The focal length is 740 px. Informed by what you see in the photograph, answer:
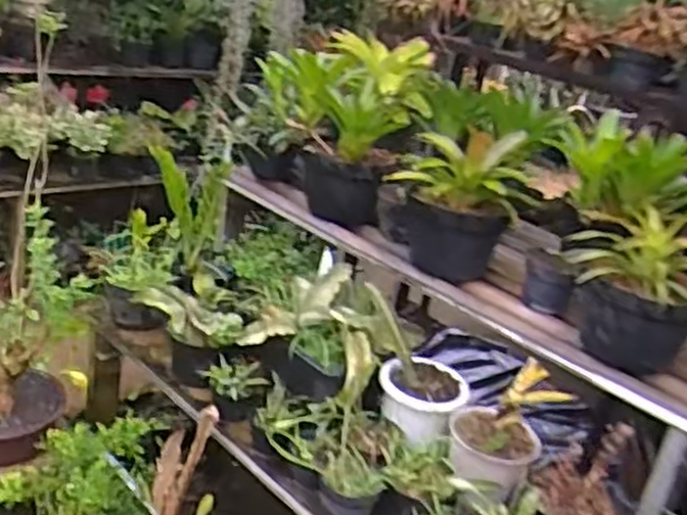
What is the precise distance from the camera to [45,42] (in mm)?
1896

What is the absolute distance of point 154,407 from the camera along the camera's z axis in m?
2.46

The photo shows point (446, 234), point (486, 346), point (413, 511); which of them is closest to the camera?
point (413, 511)

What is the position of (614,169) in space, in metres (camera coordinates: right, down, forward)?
(0.509, -0.166, 1.409)

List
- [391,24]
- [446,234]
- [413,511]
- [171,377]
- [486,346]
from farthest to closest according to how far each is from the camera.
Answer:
[486,346] > [391,24] > [171,377] > [446,234] > [413,511]

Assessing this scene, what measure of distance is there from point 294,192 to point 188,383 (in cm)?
53.7

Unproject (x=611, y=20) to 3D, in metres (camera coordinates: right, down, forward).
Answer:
(0.619, -0.546, 1.731)

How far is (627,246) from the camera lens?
4.221ft

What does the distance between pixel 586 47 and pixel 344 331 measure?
0.85 metres

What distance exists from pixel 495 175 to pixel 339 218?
373 mm

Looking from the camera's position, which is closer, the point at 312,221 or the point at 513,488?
the point at 513,488

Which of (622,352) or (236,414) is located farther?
(236,414)

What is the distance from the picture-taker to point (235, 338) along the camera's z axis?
1567mm

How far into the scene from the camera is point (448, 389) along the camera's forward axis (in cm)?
145.5

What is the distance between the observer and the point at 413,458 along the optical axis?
1347 millimetres

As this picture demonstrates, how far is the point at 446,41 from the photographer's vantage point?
203.1cm

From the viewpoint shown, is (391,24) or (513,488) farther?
(391,24)

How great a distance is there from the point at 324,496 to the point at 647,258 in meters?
0.70

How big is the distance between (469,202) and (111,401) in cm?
107.5

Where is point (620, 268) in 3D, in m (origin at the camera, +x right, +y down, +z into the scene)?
(0.472, 0.018, 1.282)

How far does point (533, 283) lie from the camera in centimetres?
142.8

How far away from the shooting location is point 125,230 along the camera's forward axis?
174.3 cm

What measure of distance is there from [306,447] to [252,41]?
122.7 centimetres
